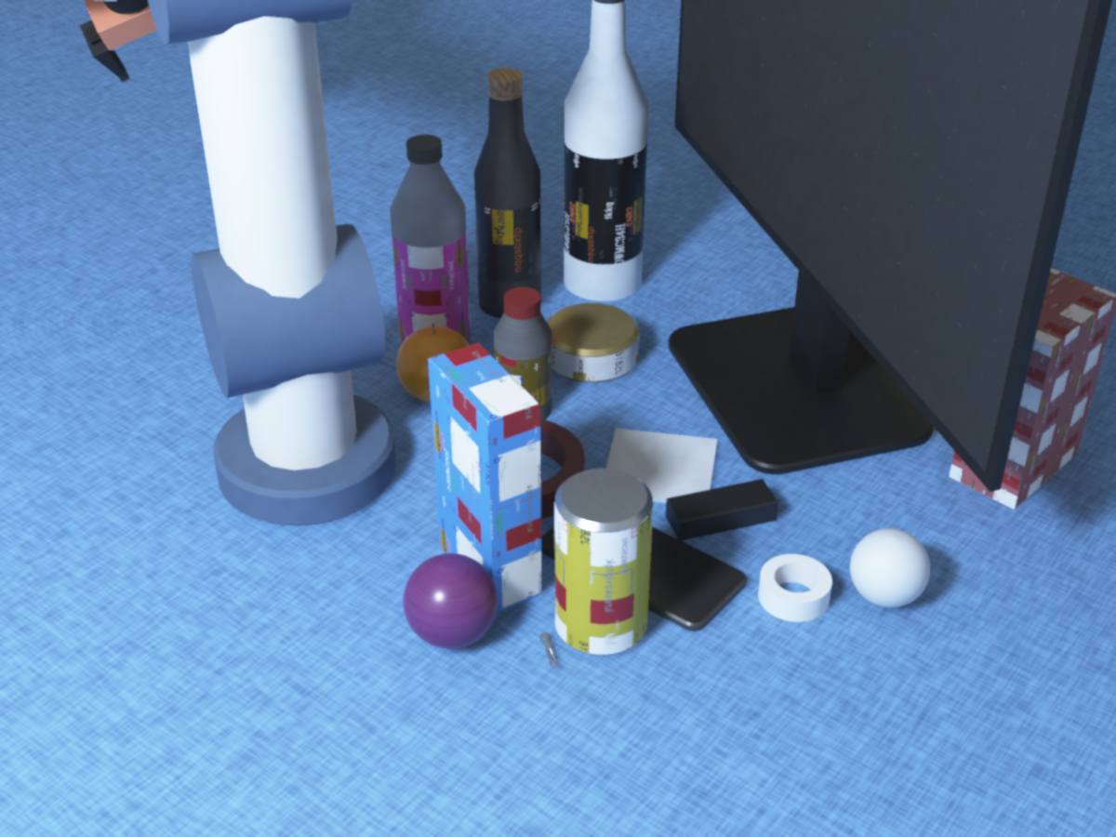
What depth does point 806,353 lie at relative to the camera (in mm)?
1288

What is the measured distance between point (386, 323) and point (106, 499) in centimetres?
32.6

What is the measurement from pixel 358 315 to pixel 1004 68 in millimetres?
476

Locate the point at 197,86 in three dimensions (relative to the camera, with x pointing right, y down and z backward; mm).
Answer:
(-242, -222, -1002)

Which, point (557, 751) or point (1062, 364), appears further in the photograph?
point (1062, 364)

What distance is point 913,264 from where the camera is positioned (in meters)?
1.059

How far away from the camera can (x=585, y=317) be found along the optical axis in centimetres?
133.9

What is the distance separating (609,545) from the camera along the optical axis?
98.5 centimetres

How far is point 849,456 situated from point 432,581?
39.1cm

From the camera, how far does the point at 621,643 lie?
1.043 metres

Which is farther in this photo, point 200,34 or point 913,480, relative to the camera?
point 913,480

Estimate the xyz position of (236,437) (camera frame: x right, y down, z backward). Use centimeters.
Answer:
(-25.7, 1.5, -119.7)

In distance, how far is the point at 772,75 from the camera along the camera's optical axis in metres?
1.230

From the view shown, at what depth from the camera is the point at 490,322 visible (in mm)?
1398

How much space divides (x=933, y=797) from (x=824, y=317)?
1.430 feet

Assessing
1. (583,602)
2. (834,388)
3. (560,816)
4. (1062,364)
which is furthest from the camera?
(834,388)

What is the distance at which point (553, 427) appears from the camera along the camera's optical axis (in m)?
1.226

